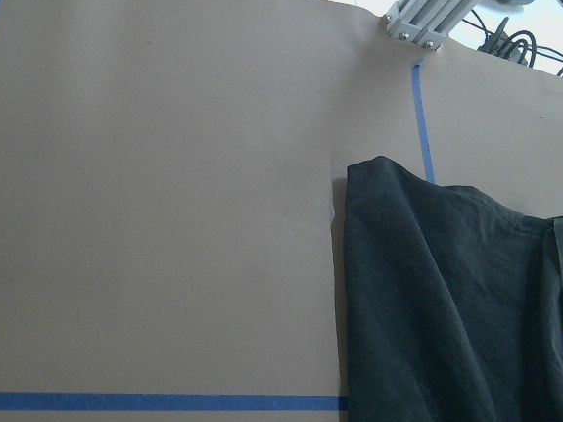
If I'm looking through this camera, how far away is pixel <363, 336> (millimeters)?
About 350 millimeters.
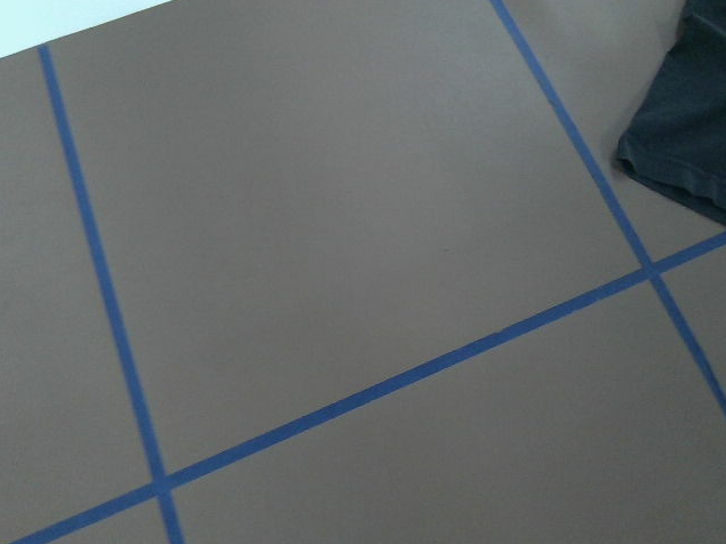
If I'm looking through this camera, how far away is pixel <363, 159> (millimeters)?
About 449 millimeters.
